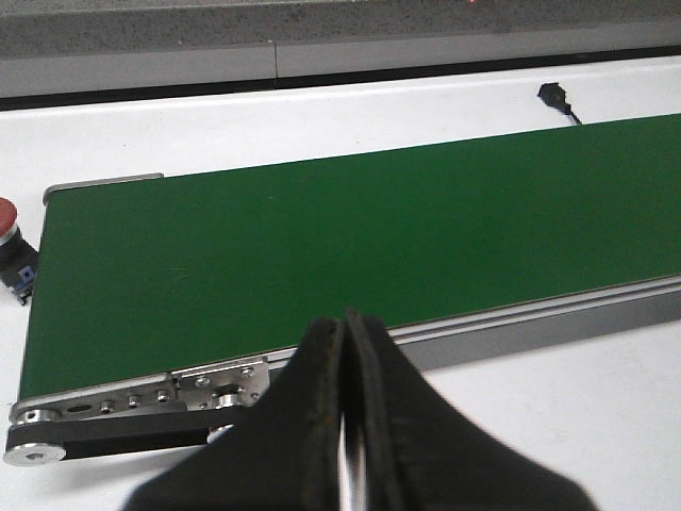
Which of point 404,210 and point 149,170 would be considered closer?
point 404,210

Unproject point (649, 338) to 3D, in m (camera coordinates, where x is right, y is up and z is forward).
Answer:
(0.227, -0.078, 0.387)

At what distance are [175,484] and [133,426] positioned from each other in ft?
0.799

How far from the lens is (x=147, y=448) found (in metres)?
0.286

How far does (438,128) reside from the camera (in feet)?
1.736

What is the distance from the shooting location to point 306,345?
0.339 ft

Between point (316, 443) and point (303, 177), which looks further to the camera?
point (303, 177)

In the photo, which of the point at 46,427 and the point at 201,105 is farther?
the point at 201,105

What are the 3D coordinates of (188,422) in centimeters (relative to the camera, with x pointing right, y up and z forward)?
(-8.3, -10.3, 28.4)

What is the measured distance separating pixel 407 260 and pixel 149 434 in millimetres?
179

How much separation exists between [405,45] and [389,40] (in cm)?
2.1

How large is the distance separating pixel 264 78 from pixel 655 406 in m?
0.448

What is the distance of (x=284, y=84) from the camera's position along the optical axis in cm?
55.7

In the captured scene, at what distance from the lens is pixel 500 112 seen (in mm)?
550

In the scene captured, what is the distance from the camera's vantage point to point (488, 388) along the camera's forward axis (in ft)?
1.172

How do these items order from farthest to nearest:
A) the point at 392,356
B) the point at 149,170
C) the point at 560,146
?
the point at 149,170, the point at 560,146, the point at 392,356

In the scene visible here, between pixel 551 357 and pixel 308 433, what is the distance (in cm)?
34.4

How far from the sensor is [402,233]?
35.0cm

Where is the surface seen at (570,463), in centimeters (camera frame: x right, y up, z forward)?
(14.3, -14.5, 32.9)

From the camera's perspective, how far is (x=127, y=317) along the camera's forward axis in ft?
0.993

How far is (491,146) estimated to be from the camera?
409 millimetres

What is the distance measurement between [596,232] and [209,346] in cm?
26.4

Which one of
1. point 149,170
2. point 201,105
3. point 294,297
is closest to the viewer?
point 294,297
